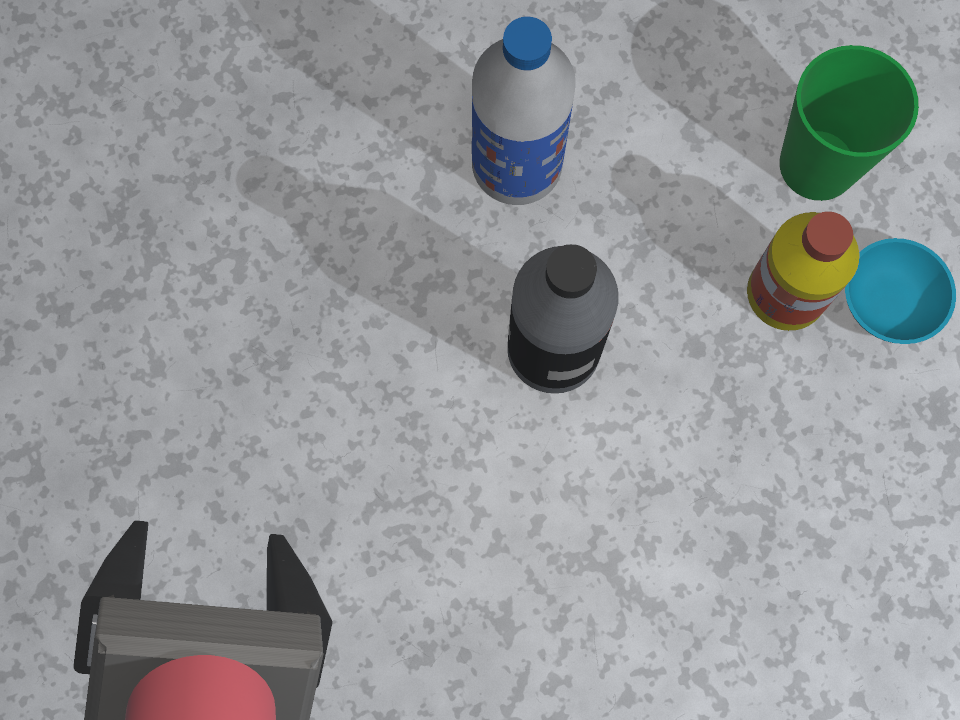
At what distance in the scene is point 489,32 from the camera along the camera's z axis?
3.390 feet

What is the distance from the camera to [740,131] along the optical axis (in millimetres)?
1013

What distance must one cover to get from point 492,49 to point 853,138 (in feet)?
0.979

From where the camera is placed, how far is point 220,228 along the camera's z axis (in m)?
0.989

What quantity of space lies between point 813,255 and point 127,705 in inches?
21.25

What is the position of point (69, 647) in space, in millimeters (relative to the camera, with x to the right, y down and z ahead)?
(-278, 194, 908)

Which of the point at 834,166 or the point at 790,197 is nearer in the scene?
the point at 834,166

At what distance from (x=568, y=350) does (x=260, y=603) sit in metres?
0.277

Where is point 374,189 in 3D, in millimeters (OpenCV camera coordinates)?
(-78, -127, 998)

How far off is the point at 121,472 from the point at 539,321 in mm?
324

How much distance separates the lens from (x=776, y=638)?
0.913 metres

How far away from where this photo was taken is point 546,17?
3.402 ft

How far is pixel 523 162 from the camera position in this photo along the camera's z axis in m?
0.921

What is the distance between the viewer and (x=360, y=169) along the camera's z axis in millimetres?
1002

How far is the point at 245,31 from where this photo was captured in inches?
40.62

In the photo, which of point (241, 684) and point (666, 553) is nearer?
point (241, 684)

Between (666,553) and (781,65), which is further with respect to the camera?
(781,65)
